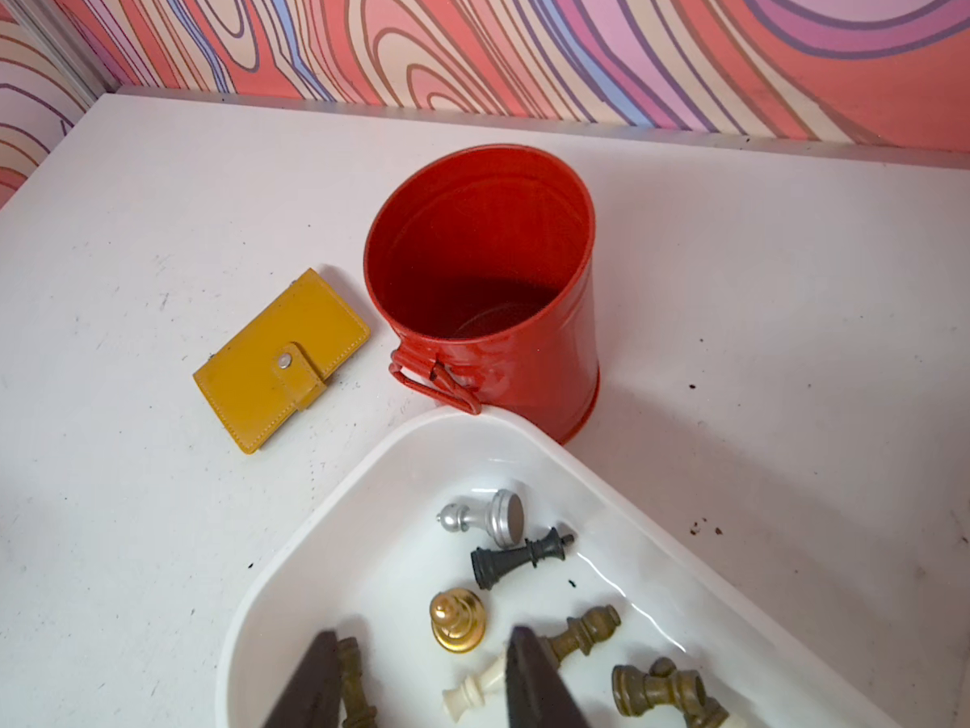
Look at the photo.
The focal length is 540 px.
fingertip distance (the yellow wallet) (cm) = 27.7
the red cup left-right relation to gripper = right
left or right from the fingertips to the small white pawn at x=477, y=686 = right
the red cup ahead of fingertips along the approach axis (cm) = 21.0
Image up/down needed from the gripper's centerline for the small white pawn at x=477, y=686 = down
